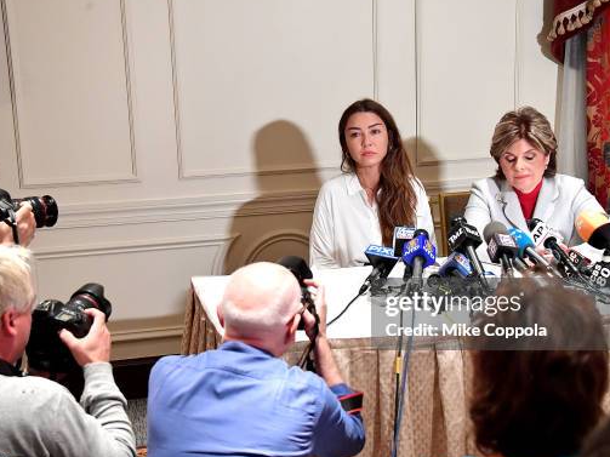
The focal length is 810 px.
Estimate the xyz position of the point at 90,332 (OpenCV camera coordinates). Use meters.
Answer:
(-0.44, 0.21, 1.67)

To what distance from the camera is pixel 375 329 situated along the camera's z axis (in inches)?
83.6

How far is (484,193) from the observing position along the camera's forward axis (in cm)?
311

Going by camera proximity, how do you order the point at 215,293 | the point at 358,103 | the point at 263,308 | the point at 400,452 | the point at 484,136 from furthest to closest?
the point at 484,136 > the point at 358,103 > the point at 215,293 > the point at 400,452 > the point at 263,308

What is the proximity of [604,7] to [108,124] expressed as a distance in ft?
7.43

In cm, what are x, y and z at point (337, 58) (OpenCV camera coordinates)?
(15, -77, 368)

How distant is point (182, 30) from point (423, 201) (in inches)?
49.7

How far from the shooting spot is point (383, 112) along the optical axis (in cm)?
325

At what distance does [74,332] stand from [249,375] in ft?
1.26

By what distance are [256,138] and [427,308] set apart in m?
1.69

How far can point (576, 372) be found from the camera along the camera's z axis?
3.81 ft

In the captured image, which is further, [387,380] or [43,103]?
[43,103]

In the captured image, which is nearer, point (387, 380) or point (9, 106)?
point (387, 380)

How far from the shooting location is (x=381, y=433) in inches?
83.7

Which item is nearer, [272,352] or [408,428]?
[272,352]

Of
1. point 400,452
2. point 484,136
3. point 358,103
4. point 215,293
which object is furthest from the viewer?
point 484,136

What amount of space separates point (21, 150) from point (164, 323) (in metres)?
0.97

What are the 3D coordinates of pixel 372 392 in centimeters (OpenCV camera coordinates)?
(18, 43, 213)

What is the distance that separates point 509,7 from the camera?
386cm

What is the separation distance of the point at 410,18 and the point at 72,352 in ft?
8.52

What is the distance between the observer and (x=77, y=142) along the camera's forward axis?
11.4 feet

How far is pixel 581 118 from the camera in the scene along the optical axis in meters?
3.98

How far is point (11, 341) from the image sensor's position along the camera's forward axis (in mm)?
1472
